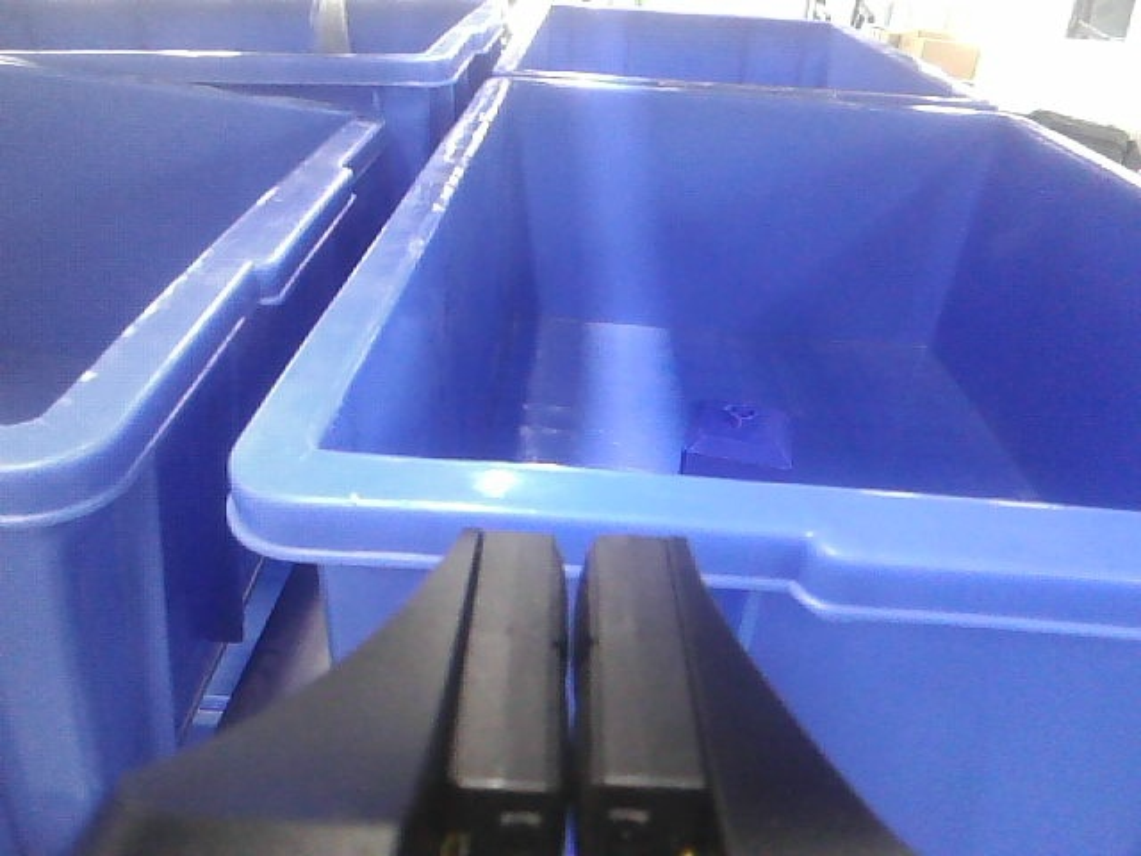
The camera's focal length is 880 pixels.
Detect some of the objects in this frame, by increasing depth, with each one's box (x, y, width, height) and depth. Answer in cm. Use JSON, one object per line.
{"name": "blue plastic bin", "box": [0, 64, 383, 790], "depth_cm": 50.7}
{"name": "blue plastic bin", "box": [230, 78, 911, 778], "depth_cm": 61.9}
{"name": "blue plastic bin", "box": [496, 5, 485, 100], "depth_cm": 100.2}

